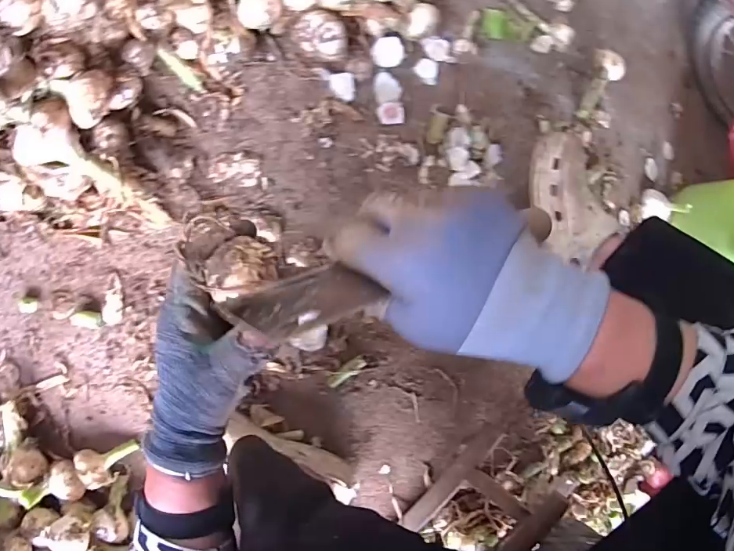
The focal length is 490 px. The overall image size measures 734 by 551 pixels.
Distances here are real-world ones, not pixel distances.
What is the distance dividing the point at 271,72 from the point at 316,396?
39.3 cm

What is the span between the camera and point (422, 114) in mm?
579

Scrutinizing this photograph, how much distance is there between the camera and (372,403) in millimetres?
605

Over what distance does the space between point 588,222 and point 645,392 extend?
0.381 metres

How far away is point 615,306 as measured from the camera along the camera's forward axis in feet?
0.766

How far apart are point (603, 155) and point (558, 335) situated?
0.567 meters

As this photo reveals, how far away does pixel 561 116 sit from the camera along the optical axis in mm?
648

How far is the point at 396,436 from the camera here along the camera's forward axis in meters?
0.619

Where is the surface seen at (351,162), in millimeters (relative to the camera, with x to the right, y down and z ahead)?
(-17, -133, 561)

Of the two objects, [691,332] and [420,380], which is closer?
[691,332]

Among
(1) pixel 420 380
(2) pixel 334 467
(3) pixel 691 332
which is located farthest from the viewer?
(1) pixel 420 380

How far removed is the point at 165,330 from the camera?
0.287 m

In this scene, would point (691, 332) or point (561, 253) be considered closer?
point (691, 332)

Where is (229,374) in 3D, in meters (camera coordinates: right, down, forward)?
(-0.080, 0.059, 0.273)

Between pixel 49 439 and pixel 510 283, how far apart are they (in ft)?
1.811

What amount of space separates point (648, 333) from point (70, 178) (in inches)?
19.81

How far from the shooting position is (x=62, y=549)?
40.1 cm

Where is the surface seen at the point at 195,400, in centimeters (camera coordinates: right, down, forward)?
(-10.4, 7.7, 27.7)

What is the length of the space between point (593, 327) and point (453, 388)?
1.362 feet

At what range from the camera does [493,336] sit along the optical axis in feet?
0.798

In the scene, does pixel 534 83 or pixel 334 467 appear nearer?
pixel 334 467

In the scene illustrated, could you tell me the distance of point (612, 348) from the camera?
22.8 cm

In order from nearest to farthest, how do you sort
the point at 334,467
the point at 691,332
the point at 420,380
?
1. the point at 691,332
2. the point at 334,467
3. the point at 420,380
